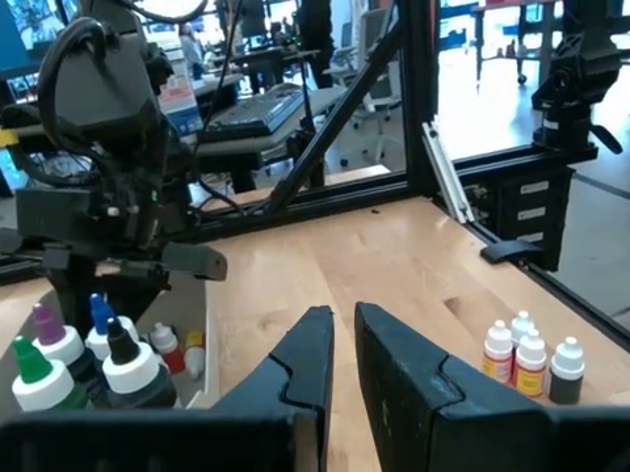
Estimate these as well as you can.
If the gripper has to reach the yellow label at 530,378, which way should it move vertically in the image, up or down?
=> Down
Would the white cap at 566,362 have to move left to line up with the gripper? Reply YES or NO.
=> YES
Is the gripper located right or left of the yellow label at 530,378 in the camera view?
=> Left
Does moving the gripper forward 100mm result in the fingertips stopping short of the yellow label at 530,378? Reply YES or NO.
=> YES
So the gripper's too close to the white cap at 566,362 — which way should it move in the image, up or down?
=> Up
